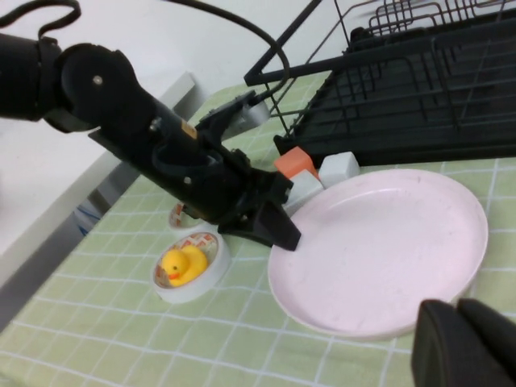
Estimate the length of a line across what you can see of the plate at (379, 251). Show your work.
Actual size ≈ 19.4 cm
Edges: (286, 313), (469, 191)
Apparent size = sqrt((469 - 286)^2 + (313 - 191)^2) = 220 px
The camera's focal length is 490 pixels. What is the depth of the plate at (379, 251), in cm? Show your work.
Distance from the camera = focal length * actual size / apparent size = 490 * 19.4 / 220 = 43.2 cm
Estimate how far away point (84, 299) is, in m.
0.582
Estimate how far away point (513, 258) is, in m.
0.377
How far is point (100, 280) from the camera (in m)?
0.596
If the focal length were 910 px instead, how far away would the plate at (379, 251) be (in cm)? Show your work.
Distance from the camera = focal length * actual size / apparent size = 910 * 19.4 / 220 = 80.2 cm
